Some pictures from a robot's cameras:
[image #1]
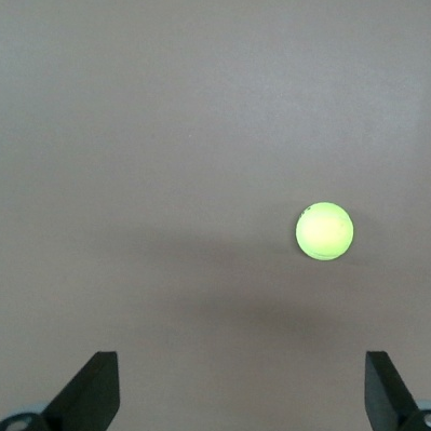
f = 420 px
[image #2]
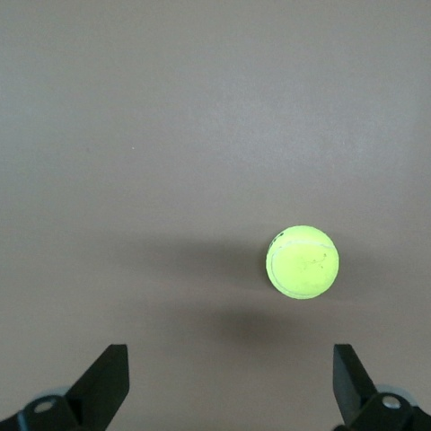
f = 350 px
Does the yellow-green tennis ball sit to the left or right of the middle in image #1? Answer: Right.
